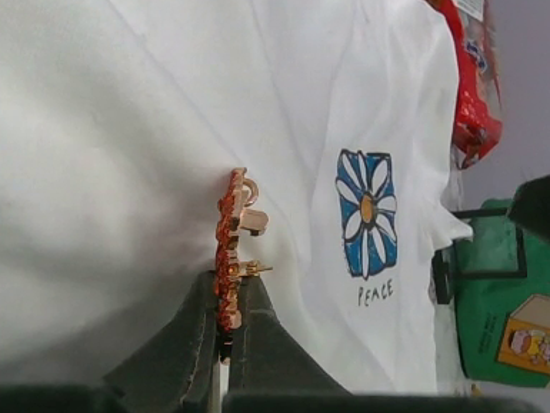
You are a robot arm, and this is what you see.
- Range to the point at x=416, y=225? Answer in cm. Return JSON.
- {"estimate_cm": 42.2}
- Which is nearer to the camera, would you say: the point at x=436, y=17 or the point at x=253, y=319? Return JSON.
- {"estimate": "point at x=253, y=319"}
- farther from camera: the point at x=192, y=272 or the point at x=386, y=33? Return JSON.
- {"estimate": "point at x=386, y=33"}
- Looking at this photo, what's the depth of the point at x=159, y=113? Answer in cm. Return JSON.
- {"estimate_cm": 13.6}
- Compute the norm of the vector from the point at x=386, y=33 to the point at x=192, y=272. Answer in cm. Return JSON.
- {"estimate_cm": 30.5}
